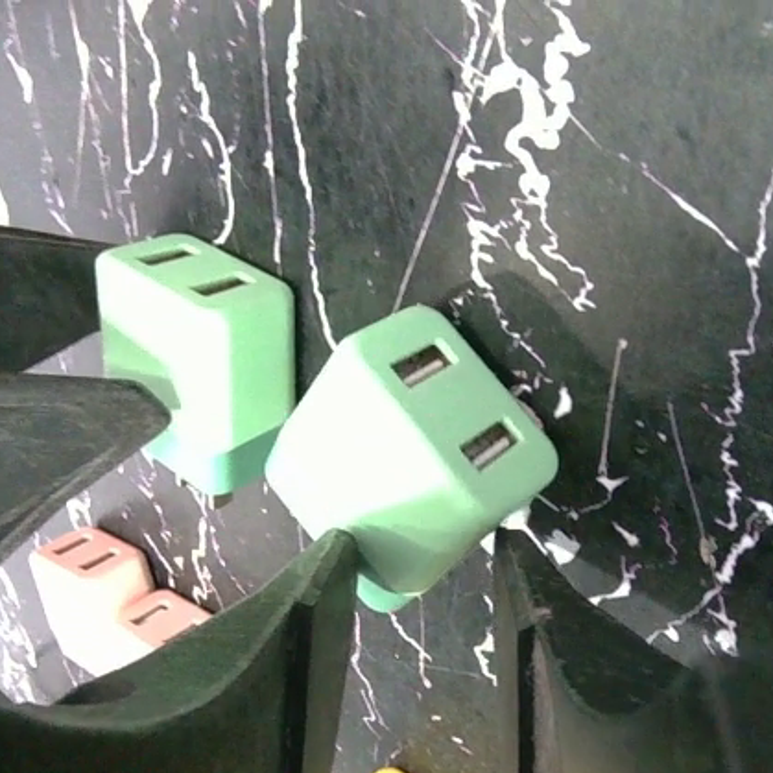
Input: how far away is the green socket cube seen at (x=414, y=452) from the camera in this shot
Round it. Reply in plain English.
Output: The z-distance from the camera to the green socket cube seen at (x=414, y=452) is 13 centimeters.
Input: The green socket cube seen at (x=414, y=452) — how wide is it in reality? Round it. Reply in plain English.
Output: In reality, the green socket cube seen at (x=414, y=452) is 5 centimeters wide.
